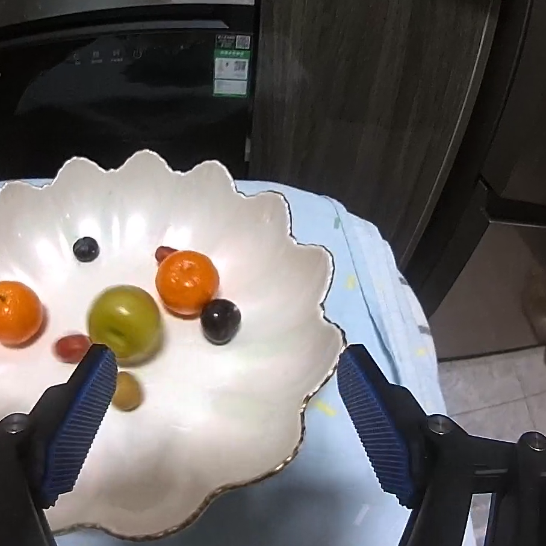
How wide is the dark round fruit near (220, 316), for grasping purposes? Use mm. Leave out the unit.

28

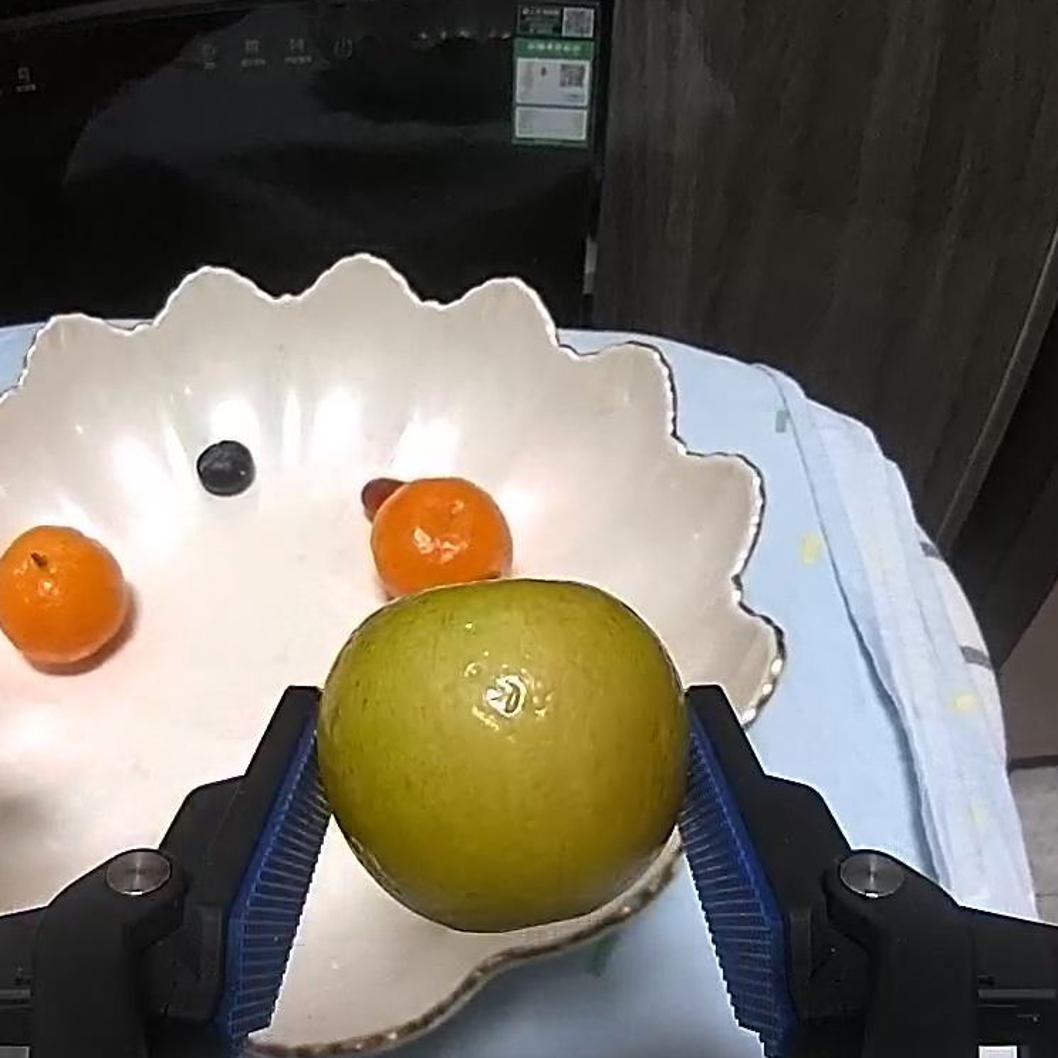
How wide is the round yellow-green fruit near (500, 732), for grasping purposes? Use mm. Leave out the unit.

42

